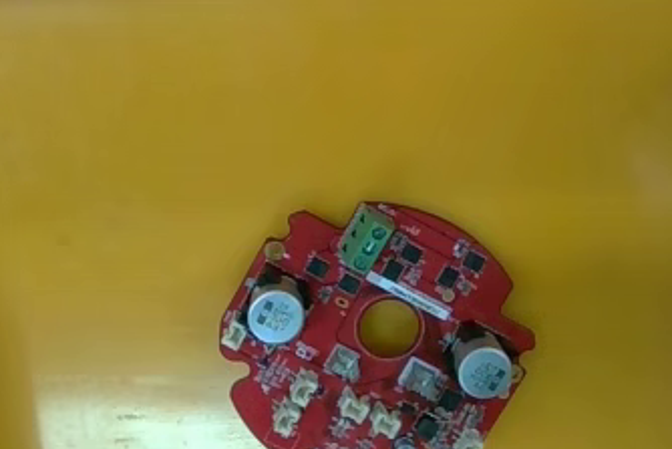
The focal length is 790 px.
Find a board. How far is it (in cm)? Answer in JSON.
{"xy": [375, 343], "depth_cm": 24.4}
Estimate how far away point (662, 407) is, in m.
0.258
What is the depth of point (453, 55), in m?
0.220
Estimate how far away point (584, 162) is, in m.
0.230
